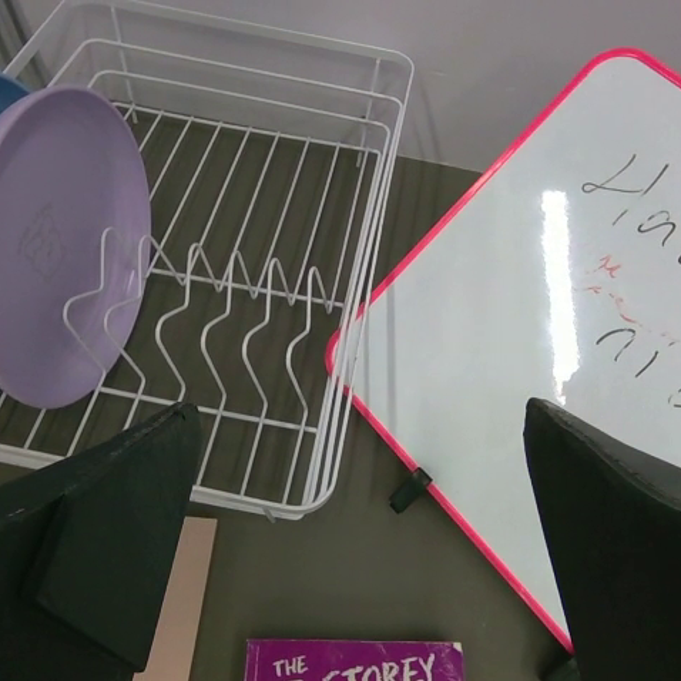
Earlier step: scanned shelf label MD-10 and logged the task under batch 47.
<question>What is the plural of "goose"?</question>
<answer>Geese</answer>
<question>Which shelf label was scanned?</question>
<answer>MD-10</answer>
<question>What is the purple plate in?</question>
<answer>A white wire dish rack</answer>
<question>Are the gripper fingertips closer than 20 inches to the lavender plate at column 43, row 241? (yes/no)</question>
<answer>Yes.</answer>
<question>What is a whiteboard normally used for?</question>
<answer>It is used for writing or drawing with erasable markers.</answer>
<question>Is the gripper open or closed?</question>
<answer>Open</answer>
